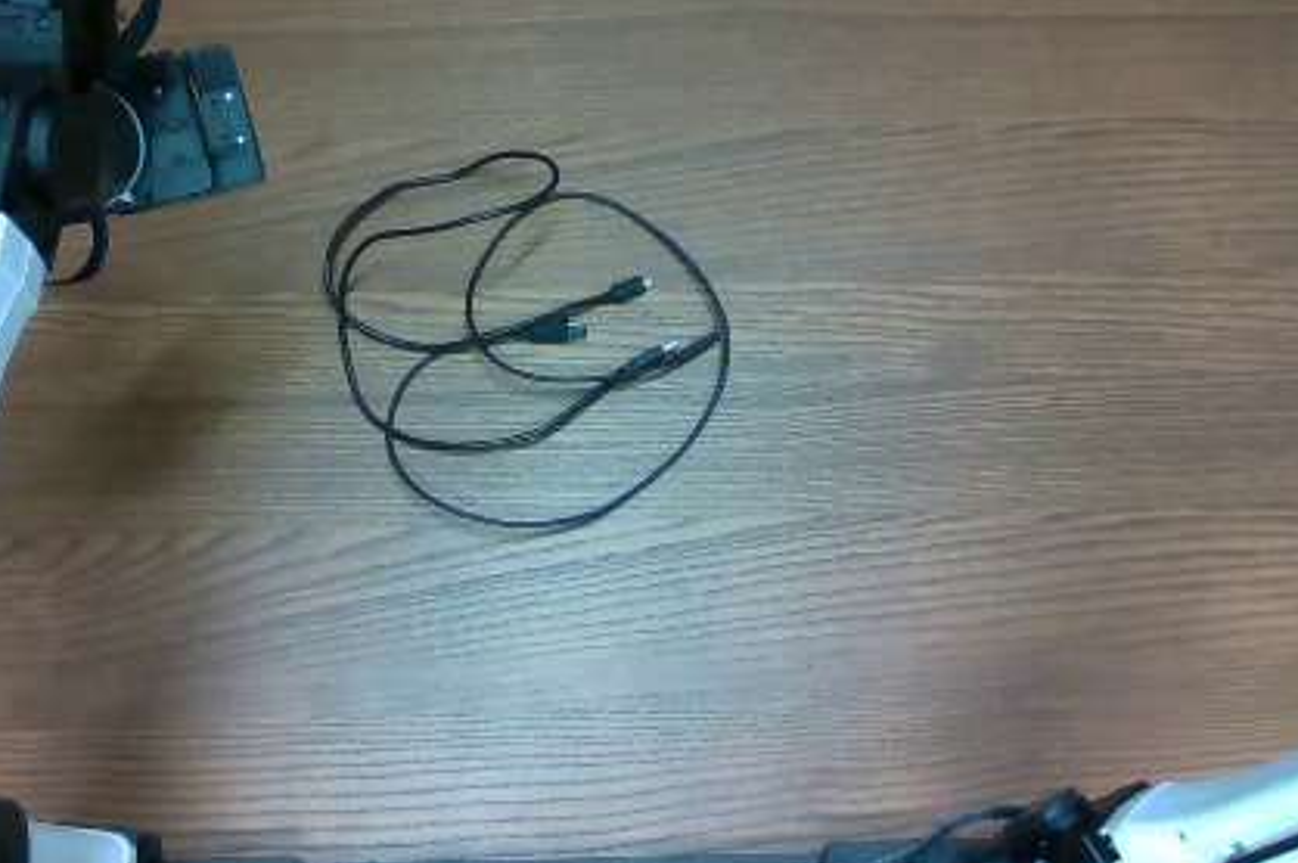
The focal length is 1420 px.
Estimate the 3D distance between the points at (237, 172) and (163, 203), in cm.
3.8
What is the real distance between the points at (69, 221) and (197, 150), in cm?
6.7
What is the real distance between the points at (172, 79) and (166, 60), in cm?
0.9
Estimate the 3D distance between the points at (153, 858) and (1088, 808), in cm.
46.9
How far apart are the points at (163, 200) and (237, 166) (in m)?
0.04
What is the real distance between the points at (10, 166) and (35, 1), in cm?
9.0
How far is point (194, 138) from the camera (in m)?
0.64
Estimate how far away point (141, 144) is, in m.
0.62
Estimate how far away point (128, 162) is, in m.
0.61
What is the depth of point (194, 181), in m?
0.65
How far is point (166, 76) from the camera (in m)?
0.64
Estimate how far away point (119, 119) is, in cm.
59.5
